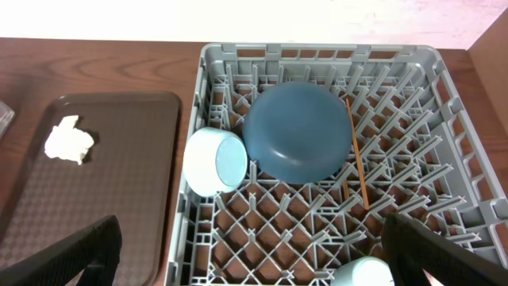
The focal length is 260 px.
- forward fingertip travel left to the chopstick @ (362, 186) (cm): 32.0
- the dark blue bowl @ (297, 125) approach depth from the jaw tips (cm): 33.4
- the chopstick @ (362, 186) left/right of gripper: right
- the dark blue bowl @ (297, 125) left-right relation to gripper: right
